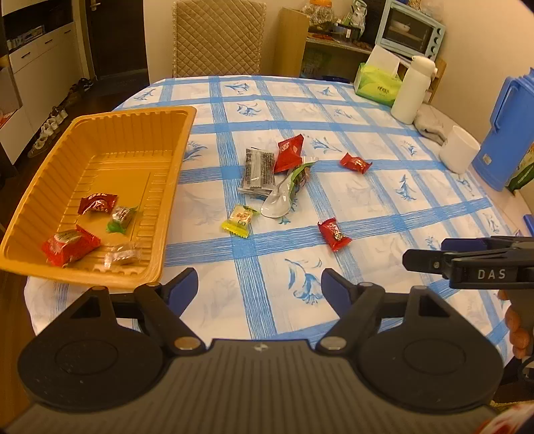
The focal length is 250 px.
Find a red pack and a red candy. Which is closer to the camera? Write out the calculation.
Red pack: pixel (67, 246), depth ~ 20.9 cm
Red candy: pixel (329, 228), depth ~ 28.3 cm
Depths: 20.9 < 28.3
Closer to the camera: red pack
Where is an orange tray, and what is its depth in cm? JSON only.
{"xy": [128, 154], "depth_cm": 35.2}
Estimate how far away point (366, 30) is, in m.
0.975
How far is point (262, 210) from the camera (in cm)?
31.0
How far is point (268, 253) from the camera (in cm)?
27.4
